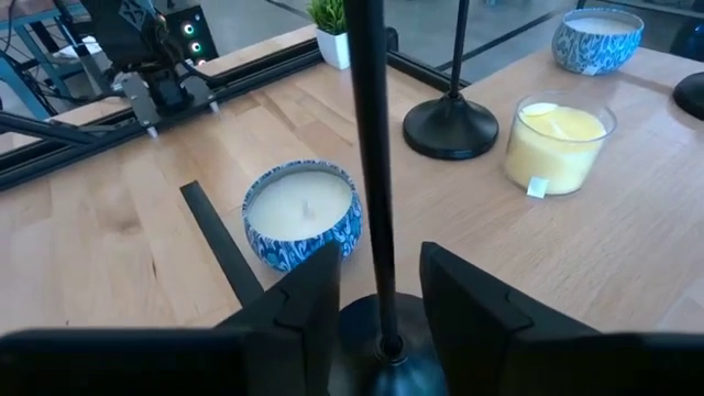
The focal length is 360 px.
Reading the photo as a north-up map, which of the blue-and-white candle at (303, 209) or the yellow candle at (556, 139) would you reach first when walking in from its southern edge?
the blue-and-white candle
If an outpainting tool extended the scene outward past the blue-and-white candle at (303, 209), away from the yellow candle at (556, 139), which border would grow, left or right?
left
To measure how far the yellow candle at (556, 139) is from the gripper, holding the tape's zero end at the gripper, which way would the tape run as seen from the camera, left or right?
right
